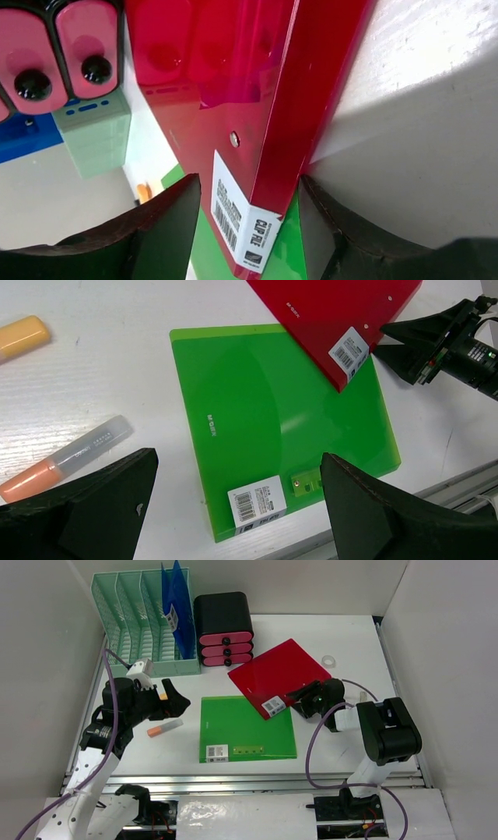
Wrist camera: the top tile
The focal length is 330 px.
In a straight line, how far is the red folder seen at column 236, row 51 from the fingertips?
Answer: Close to 5.8 cm.
